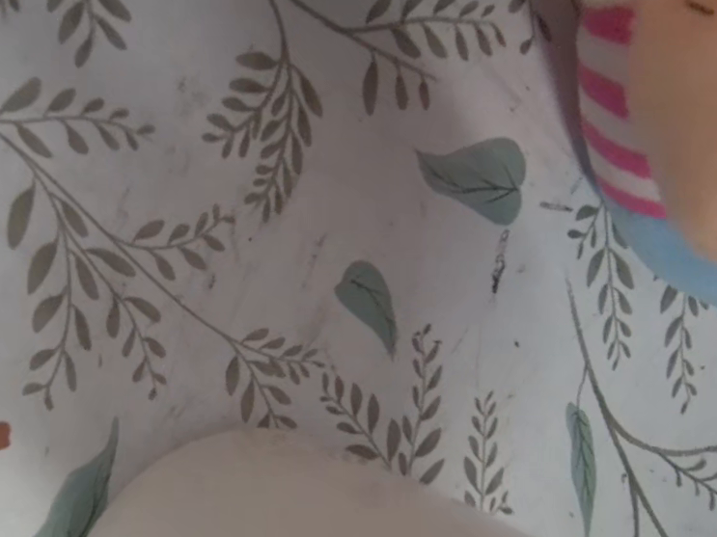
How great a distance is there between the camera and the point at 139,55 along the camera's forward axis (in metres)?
0.125

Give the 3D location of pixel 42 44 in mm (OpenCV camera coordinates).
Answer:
(-57, -39, 114)

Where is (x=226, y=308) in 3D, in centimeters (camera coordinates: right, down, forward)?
(-2.8, 0.8, 13.6)

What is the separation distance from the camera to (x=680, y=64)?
0.415ft

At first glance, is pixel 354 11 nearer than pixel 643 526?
Yes

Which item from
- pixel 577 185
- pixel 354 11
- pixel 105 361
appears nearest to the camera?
pixel 105 361

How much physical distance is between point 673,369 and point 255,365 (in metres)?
0.129

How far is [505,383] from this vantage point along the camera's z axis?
0.181 metres

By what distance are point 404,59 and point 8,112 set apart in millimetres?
87

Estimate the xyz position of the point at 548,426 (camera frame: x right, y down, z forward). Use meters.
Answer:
(0.047, 0.040, 0.190)

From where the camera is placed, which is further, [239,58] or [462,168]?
[462,168]

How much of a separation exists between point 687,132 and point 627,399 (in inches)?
3.96

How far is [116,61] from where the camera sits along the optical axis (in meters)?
0.122

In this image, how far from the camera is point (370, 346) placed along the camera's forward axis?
0.157 meters

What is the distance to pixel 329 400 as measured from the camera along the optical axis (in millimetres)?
151

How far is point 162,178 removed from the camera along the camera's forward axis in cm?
12.7

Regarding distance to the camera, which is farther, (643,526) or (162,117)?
(643,526)

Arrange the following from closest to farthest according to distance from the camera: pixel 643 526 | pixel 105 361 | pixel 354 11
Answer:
pixel 105 361
pixel 354 11
pixel 643 526

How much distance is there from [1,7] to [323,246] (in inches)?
3.07

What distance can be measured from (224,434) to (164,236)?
4.1 centimetres

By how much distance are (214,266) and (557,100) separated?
3.77 inches

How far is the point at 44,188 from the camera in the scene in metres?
0.114

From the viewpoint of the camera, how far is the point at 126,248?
0.123 metres
